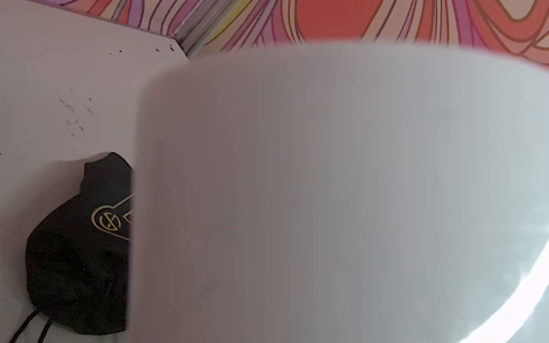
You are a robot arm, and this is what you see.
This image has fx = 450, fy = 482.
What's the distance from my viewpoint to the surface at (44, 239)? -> about 15.0 inches
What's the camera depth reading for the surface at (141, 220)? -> about 2.7 inches
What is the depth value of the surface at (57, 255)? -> about 14.9 inches
